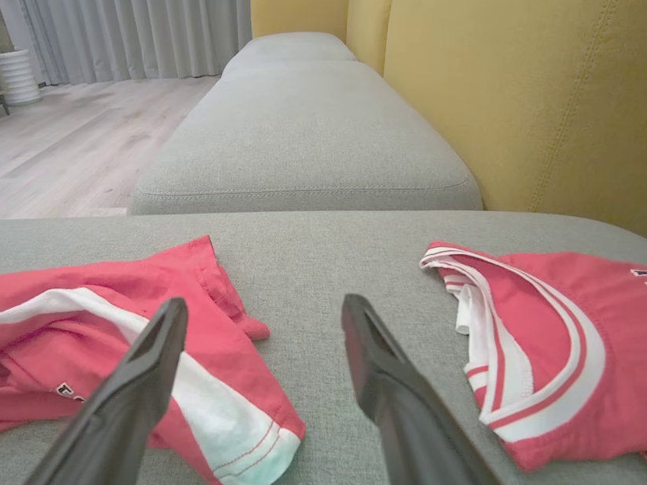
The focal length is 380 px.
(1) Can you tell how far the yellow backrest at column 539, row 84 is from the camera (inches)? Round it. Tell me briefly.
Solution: It's roughly 21 in from the lens.
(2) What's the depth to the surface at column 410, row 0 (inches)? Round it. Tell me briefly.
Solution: Roughly 46 in.
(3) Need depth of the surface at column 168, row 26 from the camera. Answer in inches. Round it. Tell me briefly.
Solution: About 124 in from the camera.
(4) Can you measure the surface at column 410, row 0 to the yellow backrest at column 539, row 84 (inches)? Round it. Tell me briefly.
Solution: Looks like 31 in.
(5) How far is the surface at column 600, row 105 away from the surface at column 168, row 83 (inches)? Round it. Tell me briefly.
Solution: Around 130 in.
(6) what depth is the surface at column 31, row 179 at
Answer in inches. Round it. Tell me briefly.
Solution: Approximately 56 in.
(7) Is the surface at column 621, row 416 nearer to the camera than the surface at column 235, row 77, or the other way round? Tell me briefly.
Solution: That's the surface at column 621, row 416.
